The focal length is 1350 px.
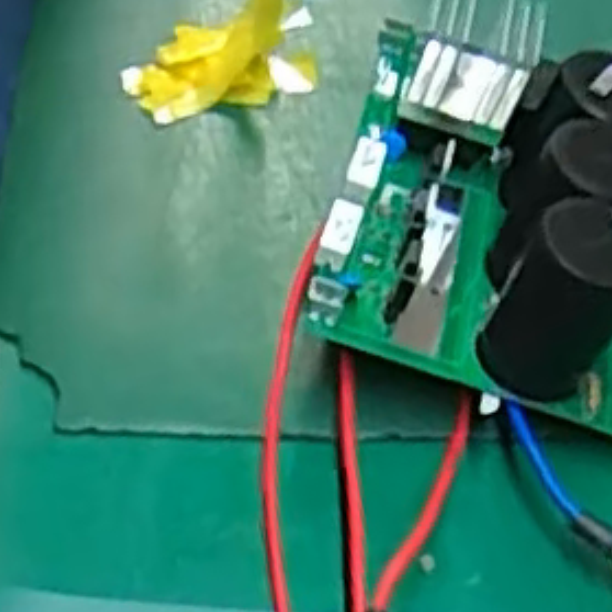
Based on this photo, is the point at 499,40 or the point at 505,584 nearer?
the point at 505,584

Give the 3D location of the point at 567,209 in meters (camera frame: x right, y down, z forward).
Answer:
(0.072, -0.027, 0.384)

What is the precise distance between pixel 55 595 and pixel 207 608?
0.04 m

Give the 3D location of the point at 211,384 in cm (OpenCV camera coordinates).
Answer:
(-3.0, 2.5, 42.7)

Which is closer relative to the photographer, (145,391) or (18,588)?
(18,588)

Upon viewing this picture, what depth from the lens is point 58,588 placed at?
14.52 inches

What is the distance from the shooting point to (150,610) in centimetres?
37.2

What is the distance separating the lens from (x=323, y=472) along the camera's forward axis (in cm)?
41.0

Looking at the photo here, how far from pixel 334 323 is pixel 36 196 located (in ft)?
0.41

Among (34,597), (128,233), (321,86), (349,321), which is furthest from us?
(321,86)

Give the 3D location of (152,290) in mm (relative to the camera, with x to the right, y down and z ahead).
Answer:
(-51, -5, 447)

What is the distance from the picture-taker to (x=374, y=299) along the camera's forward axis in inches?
16.31

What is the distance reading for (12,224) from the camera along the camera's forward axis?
0.45 m

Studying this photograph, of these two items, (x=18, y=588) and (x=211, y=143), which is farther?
(x=211, y=143)

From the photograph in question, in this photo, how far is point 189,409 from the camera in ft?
1.38

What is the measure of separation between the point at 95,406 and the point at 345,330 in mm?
81

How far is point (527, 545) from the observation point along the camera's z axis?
0.40 m

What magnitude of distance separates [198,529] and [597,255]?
137 mm

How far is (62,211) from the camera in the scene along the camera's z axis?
0.46m

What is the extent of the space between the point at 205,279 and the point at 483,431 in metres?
0.11

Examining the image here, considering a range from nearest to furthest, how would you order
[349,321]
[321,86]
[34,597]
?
[34,597]
[349,321]
[321,86]

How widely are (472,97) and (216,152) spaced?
9.7cm

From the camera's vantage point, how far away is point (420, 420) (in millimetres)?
422
